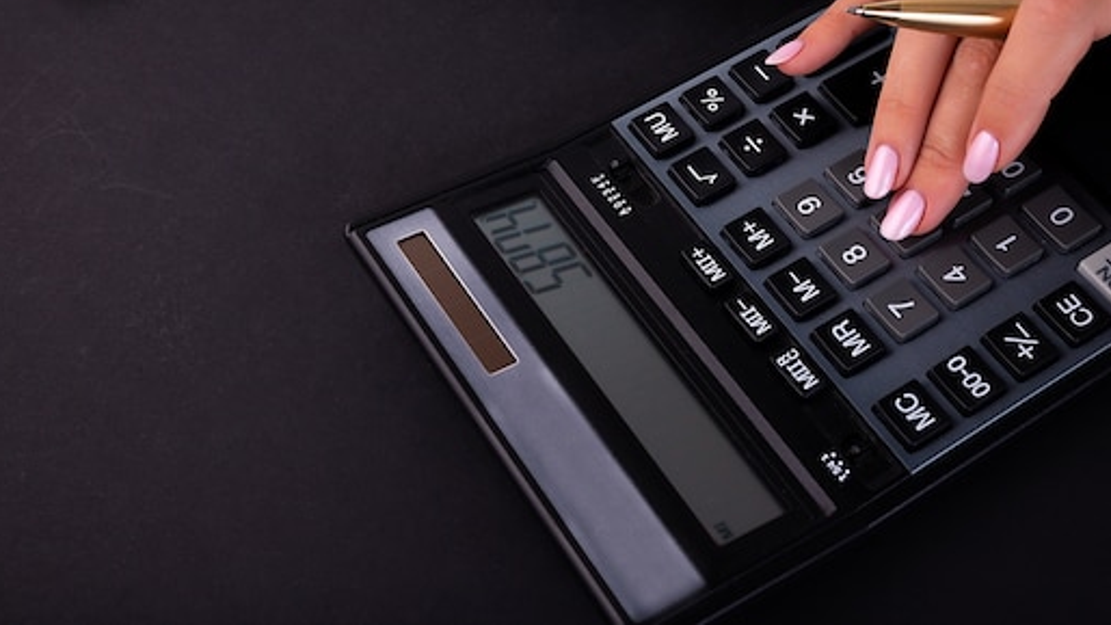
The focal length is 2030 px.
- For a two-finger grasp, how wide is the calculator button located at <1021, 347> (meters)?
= 0.013
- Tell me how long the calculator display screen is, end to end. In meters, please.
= 0.107
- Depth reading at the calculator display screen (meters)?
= 0.534
